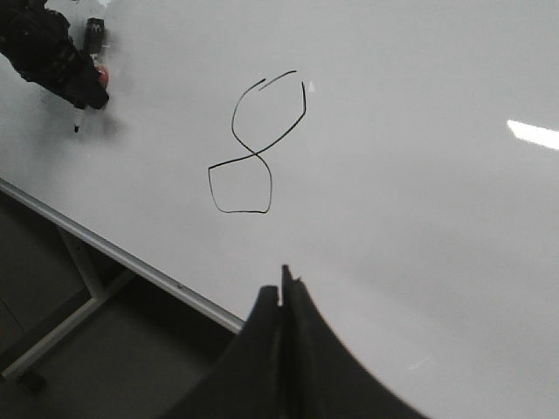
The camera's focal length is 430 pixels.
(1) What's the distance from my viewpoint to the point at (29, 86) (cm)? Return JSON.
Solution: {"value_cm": 64.0}
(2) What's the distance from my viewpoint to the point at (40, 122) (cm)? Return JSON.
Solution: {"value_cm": 63.3}
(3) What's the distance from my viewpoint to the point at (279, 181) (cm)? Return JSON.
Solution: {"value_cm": 42.7}
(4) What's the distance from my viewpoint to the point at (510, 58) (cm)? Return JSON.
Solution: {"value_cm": 31.8}
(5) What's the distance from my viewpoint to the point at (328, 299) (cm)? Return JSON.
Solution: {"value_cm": 40.6}
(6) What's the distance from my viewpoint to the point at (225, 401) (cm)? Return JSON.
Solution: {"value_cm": 6.5}
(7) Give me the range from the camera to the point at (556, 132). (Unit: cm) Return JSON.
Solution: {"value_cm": 30.4}
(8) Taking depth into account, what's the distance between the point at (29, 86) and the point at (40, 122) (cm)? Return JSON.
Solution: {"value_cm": 5.8}
